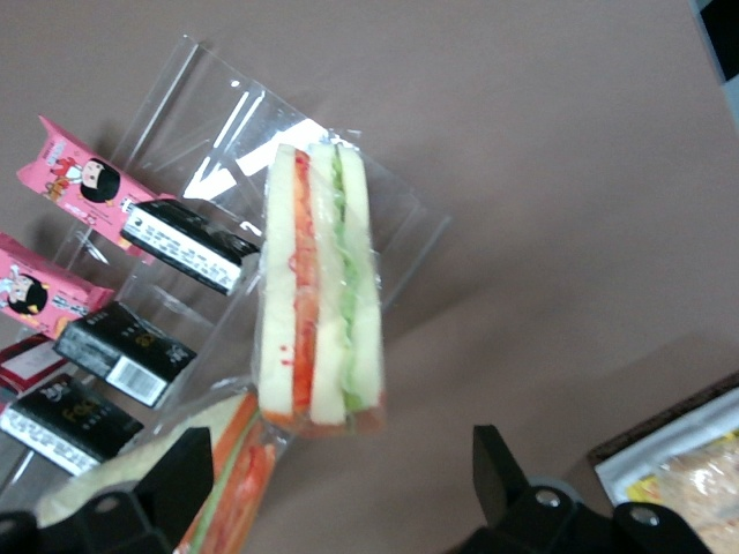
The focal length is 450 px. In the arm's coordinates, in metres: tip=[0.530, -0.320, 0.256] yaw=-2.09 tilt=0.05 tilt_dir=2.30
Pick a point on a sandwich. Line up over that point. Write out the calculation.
Sandwich: pixel (319, 380)
Where the gripper would land: (349, 415)
Error right in the image ≈ -0.011 m
Error up in the image ≈ 0.012 m
Image right, in the arm's axes = (cos(yaw), sin(yaw)) = (cos(-2.09), sin(-2.09)) = (-0.496, -0.868)
Image up, in the arm's axes = (-sin(yaw), cos(yaw)) = (0.868, -0.496)
Move = error right · image right + error up · image up = -0.011 · (-0.496, -0.868) + 0.012 · (0.868, -0.496) = (0.016, 0.004) m
Target = tip + move = (0.530, -0.320) + (0.016, 0.004) = (0.546, -0.316) m
Distance to move = √(0.016² + 0.004²) = 0.016 m
Lined up before moving (within 0.02 m)? 0.016 < 0.02, so yes
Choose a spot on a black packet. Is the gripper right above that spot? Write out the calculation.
Black packet: pixel (111, 343)
Where the gripper would land: (349, 415)
Error right in the image ≈ -0.160 m
Error up in the image ≈ -0.007 m, after correcting for the viewing angle (in raw pixels, the point is above the landing spot)
Image right, in the arm's axes = (cos(yaw), sin(yaw)) = (cos(-2.09), sin(-2.09)) = (-0.496, -0.868)
Image up, in the arm's axes = (-sin(yaw), cos(yaw)) = (0.868, -0.496)
Move = error right · image right + error up · image up = -0.160 · (-0.496, -0.868) + (-0.007) · (0.868, -0.496) = (0.073, 0.142) m
Target = tip + move = (0.530, -0.320) + (0.073, 0.142) = (0.603, -0.178) m
Distance to move = √(0.073² + 0.142²) = 0.160 m
Lined up (within 0.02 m)? 0.160 ≥ 0.02, so no
